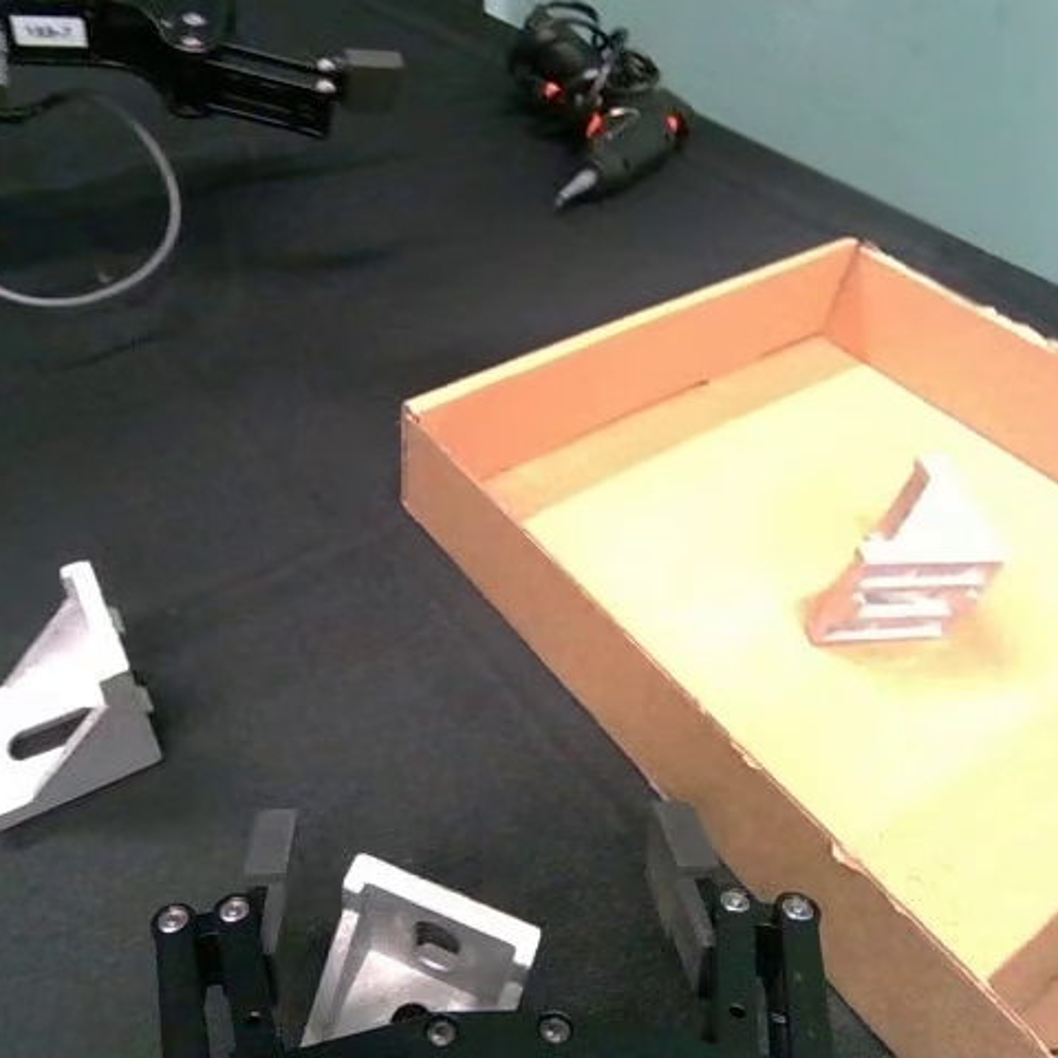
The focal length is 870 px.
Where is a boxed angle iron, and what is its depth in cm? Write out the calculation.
Pixel: (909, 569)
Edges: (868, 643), (971, 497)
Apparent size = sqrt((971 - 868)^2 + (643 - 497)^2) = 179 px
True size ≈ 4.7 cm
Distance = focal length * true size / apparent size = 870 * 4.7 / 179 = 22.8 cm
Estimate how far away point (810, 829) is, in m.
0.165
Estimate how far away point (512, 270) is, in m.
0.377
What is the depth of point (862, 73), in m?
0.678
